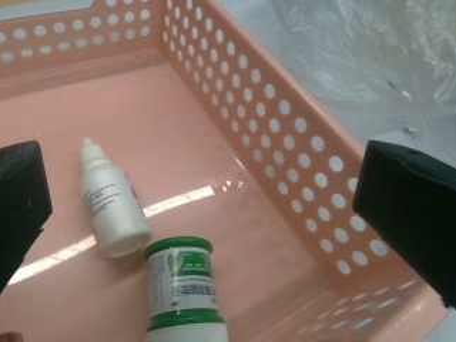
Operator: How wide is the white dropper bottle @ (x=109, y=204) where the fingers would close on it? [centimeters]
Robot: Just about 2.7 cm.
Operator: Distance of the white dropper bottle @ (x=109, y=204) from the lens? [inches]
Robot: Close to 6.9 in.
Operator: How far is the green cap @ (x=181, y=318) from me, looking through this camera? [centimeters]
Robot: 14.1 cm, roughly.
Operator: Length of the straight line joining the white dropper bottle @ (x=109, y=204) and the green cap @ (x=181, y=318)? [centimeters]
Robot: My estimate is 7.3 cm.
